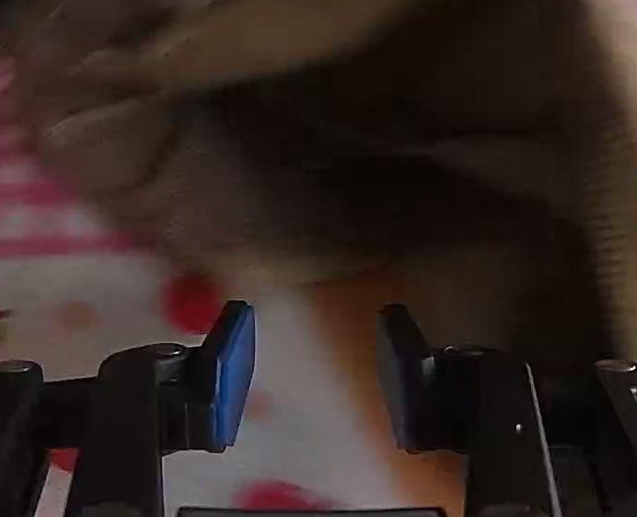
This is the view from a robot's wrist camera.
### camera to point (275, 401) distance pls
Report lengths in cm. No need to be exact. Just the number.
21

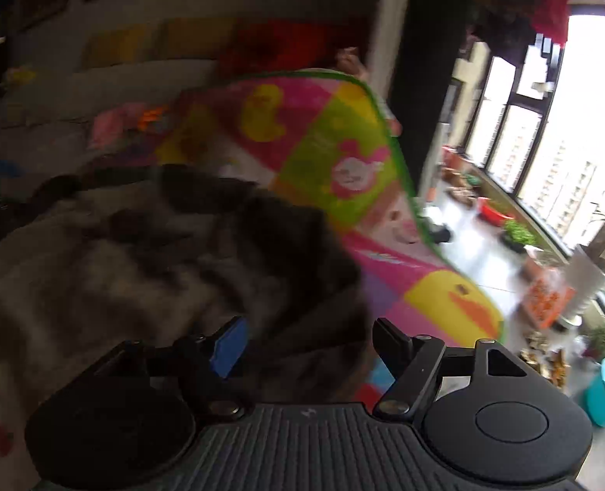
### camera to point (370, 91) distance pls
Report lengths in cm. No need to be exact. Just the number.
46

